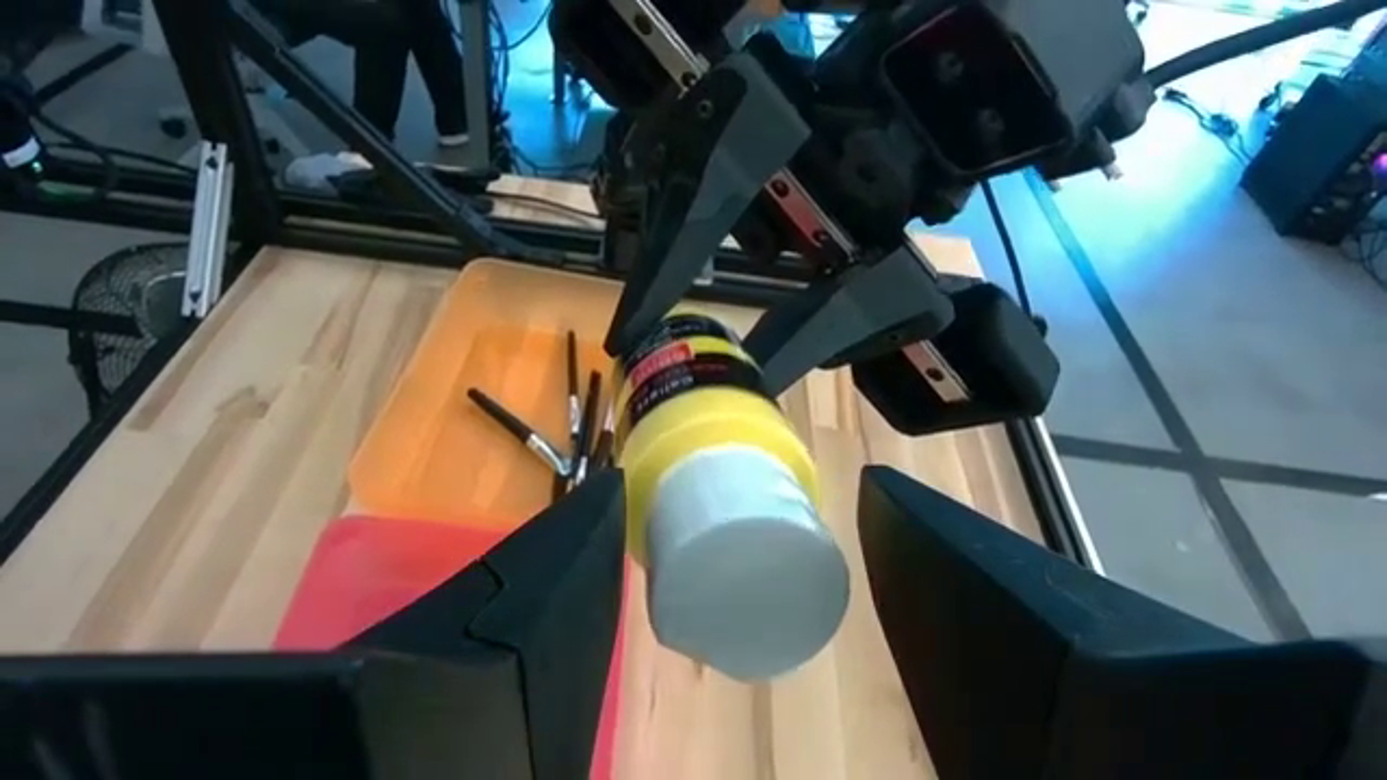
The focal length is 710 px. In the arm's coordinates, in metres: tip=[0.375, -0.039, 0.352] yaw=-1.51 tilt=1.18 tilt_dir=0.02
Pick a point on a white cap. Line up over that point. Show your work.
White cap: at (748, 566)
Spot straight below the gripper: (758, 506)
Gap right in the picture ≈ -0.004 m
Gap up in the picture ≈ -0.017 m
Picture right, in the arm's axes = (cos(yaw), sin(yaw)) = (cos(-1.51), sin(-1.51)) = (0.061, -0.998)
Picture up, in the arm's axes = (-sin(yaw), cos(yaw)) = (0.998, 0.061)
Move = gap right × picture right + gap up × picture up = -0.004 × (0.061, -0.998) + (-0.017) × (0.998, 0.061) = (-0.017, 0.003) m
Target = tip + move = (0.375, -0.039) + (-0.017, 0.003) = (0.358, -0.036) m
Distance to move = √((-0.017)² + 0.003²) = 0.017 m
Lined up before the move (within 0.02 m)? 0.017 < 0.02, so yes
